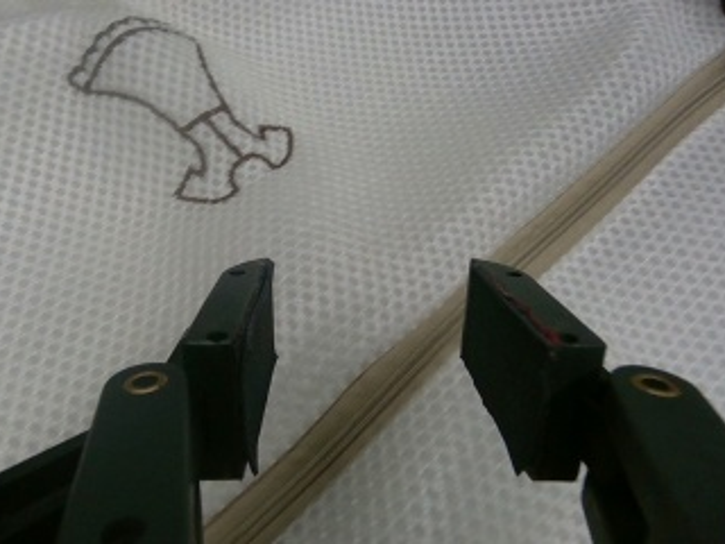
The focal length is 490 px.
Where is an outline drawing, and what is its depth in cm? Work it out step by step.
Location: (248, 143)
Opposite edges: (96, 35), (238, 168)
Size in the image = sqrt((238 - 96)^2 + (168 - 35)^2) = 195 px
Real size: about 7.3 cm
Distance = focal length * real size / size in the image = 490 * 7.3 / 195 = 18.3 cm
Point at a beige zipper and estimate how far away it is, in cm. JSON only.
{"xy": [288, 486], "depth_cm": 12.8}
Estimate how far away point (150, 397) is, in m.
0.066
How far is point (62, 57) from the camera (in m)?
0.175
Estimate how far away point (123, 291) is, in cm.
16.1
